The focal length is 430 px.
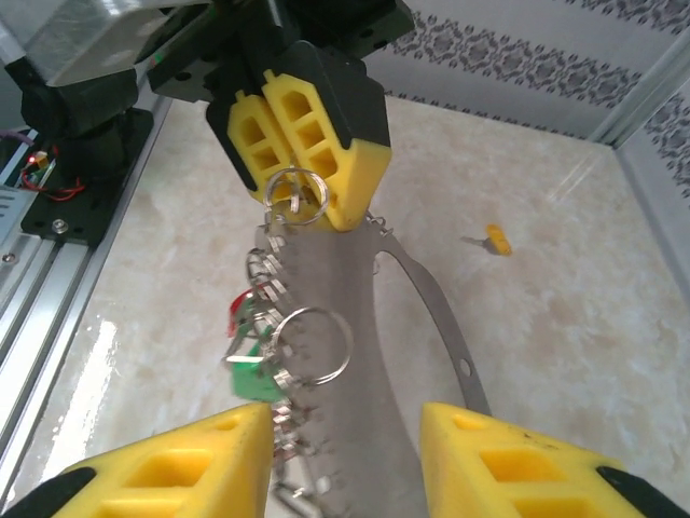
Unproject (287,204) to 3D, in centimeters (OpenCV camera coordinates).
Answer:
(-2.2, -2.2, 15.8)

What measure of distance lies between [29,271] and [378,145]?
37.4 centimetres

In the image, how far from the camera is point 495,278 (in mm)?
506

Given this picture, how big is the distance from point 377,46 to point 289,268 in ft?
0.380

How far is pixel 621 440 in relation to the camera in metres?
0.427

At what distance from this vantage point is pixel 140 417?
0.340m

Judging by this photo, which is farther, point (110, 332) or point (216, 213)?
point (216, 213)

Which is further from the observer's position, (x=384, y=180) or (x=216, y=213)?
(x=384, y=180)

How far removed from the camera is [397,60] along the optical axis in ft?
2.239

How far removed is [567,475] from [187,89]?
0.611 ft

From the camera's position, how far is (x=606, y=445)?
1.378ft

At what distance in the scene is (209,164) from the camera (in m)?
0.501

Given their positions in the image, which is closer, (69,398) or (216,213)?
(69,398)

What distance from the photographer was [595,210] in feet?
2.046

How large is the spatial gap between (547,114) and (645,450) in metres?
0.567

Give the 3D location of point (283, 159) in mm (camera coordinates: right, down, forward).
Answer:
(-24, -41, 167)

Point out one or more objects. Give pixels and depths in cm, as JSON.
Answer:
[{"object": "yellow tag", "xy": [496, 239], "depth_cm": 53.8}]

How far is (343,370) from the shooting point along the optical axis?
0.135 meters
